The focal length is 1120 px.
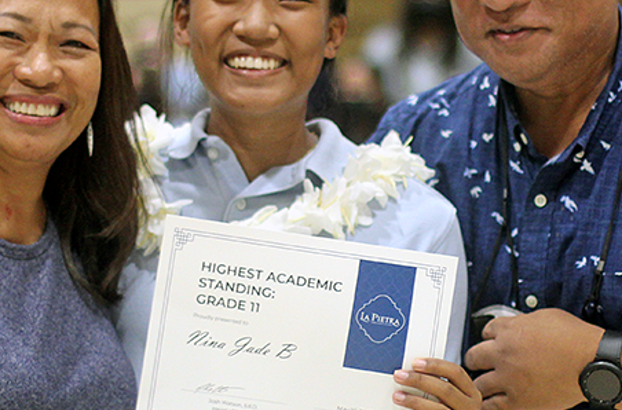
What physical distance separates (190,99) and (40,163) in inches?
27.4

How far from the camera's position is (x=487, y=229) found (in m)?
1.82

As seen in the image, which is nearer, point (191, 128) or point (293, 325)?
point (293, 325)

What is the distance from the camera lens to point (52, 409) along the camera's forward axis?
1.52 meters

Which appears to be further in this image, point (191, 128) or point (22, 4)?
point (191, 128)

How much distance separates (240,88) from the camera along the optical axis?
1.76 metres

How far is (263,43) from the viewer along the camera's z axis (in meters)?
1.75

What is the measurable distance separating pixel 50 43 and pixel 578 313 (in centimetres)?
89

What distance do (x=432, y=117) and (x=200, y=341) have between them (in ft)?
2.15

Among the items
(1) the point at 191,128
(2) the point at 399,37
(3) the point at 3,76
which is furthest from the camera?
(2) the point at 399,37

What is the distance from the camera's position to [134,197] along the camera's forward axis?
1759 millimetres

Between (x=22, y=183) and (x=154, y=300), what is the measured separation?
28 centimetres

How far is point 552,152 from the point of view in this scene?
6.00 feet

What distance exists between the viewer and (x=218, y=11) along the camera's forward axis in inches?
69.7

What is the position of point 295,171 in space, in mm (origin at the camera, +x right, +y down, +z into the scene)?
(-26, -54, 1803)

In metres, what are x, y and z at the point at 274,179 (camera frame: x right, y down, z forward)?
(-0.06, -0.04, 1.79)

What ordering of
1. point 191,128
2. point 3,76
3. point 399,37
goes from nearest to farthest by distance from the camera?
point 3,76, point 191,128, point 399,37

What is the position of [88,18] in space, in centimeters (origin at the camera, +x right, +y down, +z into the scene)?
(-33, -27, 164)

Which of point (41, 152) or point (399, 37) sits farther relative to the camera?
point (399, 37)

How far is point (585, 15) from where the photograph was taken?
1.73 meters

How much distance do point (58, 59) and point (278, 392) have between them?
1.86 ft

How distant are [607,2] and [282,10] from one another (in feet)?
1.68

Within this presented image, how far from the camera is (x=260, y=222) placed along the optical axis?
1.73 metres
